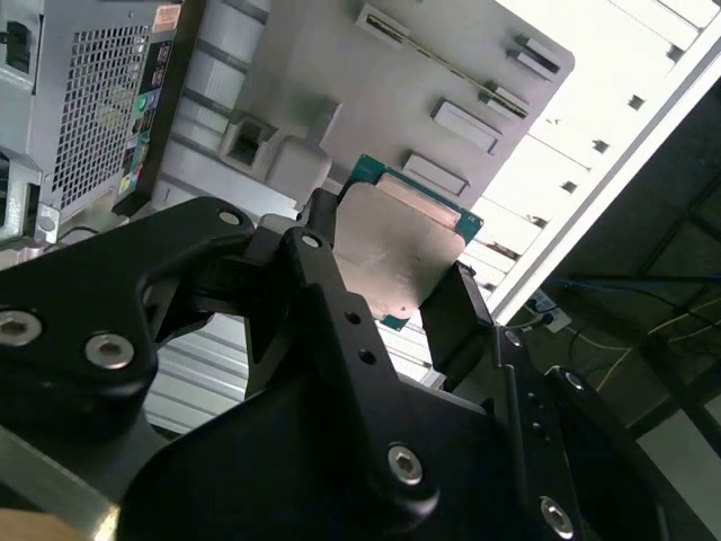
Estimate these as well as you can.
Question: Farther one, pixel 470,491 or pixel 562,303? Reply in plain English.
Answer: Of the two, pixel 470,491 and pixel 562,303, the farther is pixel 562,303.

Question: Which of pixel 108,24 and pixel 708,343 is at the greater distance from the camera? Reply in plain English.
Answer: When pixel 108,24 and pixel 708,343 are compared by camera distance, the farther is pixel 708,343.

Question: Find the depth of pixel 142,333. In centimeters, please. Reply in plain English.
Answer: The camera is separated from pixel 142,333 by 6.6 centimetres.

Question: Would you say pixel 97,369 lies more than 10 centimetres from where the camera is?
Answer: No

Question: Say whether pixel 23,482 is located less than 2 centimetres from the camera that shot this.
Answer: No

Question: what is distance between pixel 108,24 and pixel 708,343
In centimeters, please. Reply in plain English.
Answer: The vector from pixel 108,24 to pixel 708,343 has a length of 184.4 centimetres.

